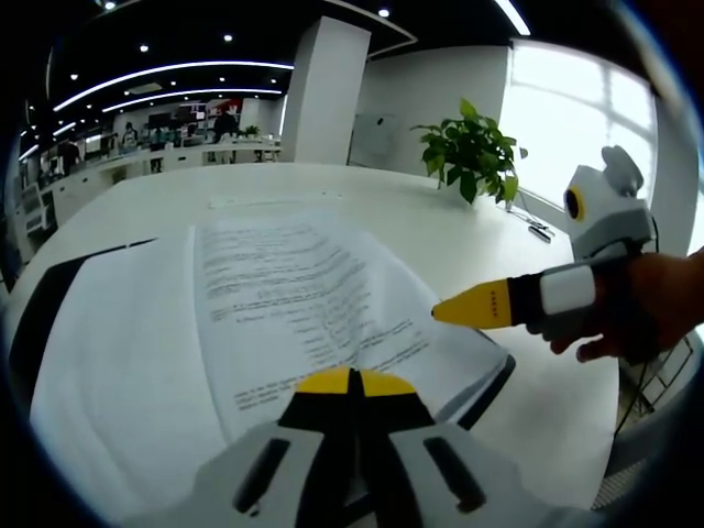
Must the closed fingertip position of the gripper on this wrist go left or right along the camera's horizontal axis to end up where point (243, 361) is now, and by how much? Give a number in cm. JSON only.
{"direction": "left", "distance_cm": 6.6}

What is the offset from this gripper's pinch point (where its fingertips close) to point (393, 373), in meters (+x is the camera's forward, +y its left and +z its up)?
(0.006, -0.019, -0.004)

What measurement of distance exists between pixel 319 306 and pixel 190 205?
0.347 metres

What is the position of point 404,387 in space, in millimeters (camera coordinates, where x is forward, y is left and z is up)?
(85, -21, -51)

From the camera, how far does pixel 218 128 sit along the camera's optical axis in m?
3.027

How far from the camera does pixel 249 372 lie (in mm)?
106

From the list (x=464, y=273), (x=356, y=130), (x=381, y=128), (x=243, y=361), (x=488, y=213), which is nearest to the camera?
(x=243, y=361)

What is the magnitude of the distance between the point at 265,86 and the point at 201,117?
8.332 ft

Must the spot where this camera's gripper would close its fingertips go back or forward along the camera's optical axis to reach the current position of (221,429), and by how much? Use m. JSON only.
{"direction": "back", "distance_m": 0.042}

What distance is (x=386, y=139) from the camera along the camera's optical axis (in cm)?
283.1

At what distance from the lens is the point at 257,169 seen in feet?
2.249

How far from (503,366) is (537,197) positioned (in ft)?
7.284

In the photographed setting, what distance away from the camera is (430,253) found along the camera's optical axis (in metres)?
0.304

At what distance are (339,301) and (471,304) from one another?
0.094 meters

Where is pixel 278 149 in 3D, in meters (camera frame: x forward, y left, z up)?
(2.089, 0.778, 1.186)

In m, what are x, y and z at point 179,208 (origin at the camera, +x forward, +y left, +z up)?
(0.314, 0.306, 0.098)

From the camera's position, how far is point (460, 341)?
0.149m

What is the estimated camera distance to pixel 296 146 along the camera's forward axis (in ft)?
7.744

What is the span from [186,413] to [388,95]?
3690mm

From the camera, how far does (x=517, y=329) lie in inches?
7.31

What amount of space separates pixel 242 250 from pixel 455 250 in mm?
295

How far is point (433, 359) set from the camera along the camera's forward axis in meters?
0.133

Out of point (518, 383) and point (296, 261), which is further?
point (296, 261)

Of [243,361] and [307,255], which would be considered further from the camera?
[307,255]

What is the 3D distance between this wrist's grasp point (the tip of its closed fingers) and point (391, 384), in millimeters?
32

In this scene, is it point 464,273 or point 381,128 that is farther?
point 381,128

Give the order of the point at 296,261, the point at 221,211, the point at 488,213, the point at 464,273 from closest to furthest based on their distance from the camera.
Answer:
1. the point at 296,261
2. the point at 464,273
3. the point at 221,211
4. the point at 488,213
